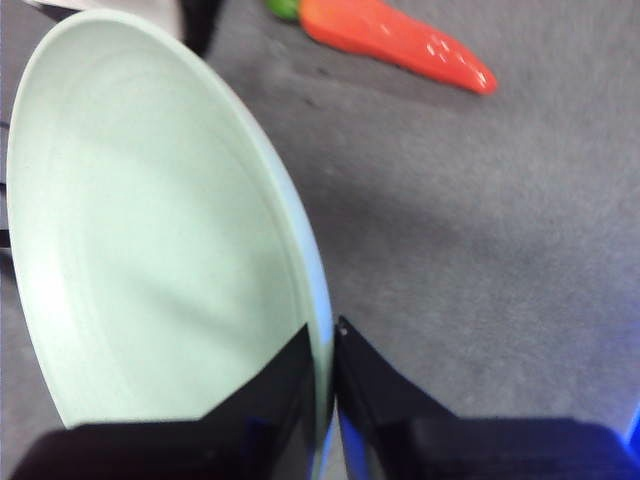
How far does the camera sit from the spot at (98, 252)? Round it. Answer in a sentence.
It's roughly 21 centimetres from the lens.

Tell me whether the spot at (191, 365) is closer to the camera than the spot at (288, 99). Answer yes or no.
yes

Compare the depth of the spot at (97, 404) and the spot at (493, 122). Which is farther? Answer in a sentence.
The spot at (493, 122) is further.

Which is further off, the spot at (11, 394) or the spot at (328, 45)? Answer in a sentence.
My answer is the spot at (11, 394).

